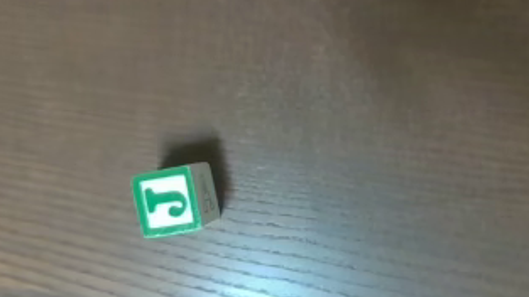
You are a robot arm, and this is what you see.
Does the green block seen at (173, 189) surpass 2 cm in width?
Yes.
